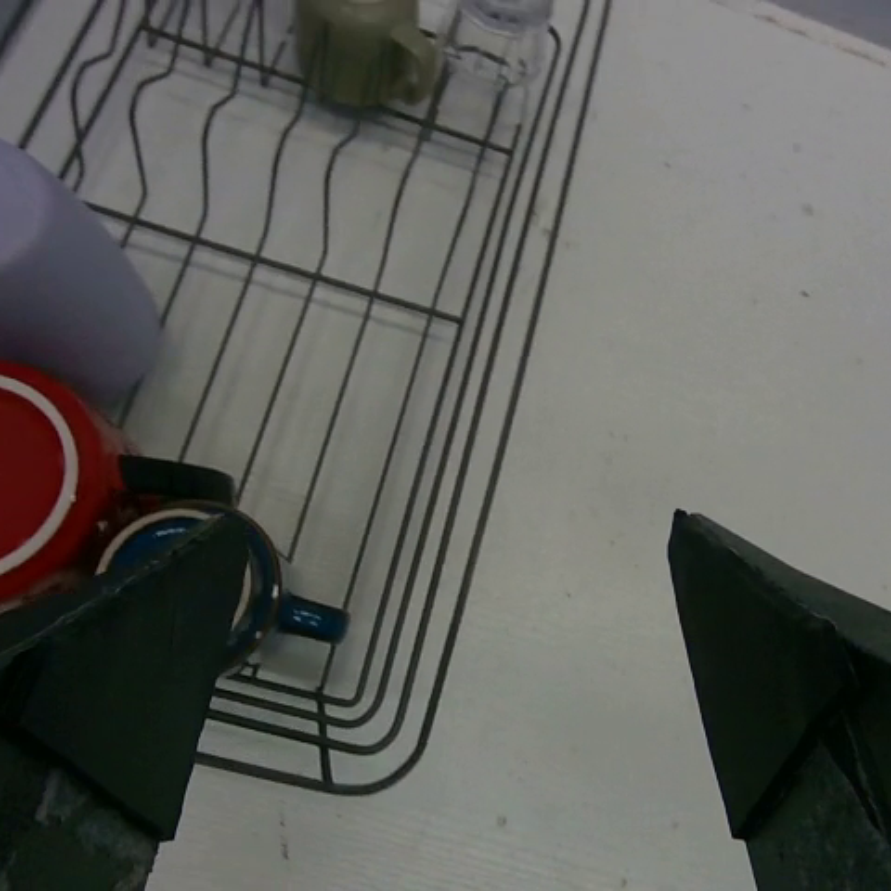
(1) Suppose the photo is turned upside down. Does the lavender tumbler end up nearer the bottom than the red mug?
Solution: yes
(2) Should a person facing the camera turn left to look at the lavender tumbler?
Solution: no
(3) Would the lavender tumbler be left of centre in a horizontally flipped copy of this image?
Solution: no
